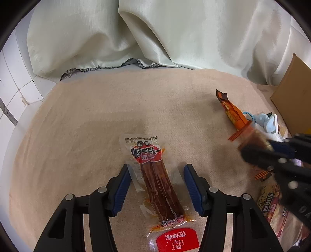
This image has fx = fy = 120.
Which is further into the scene, point [133, 210] or the beige towel located at [106, 116]?
beige towel located at [106, 116]
How far is the pale curtain located at [155, 33] from me, looking through this camera, in centimeters? A rough figure will do.
16
Of the two, point [225, 128] and point [113, 185], which is closest to the camera?
point [113, 185]
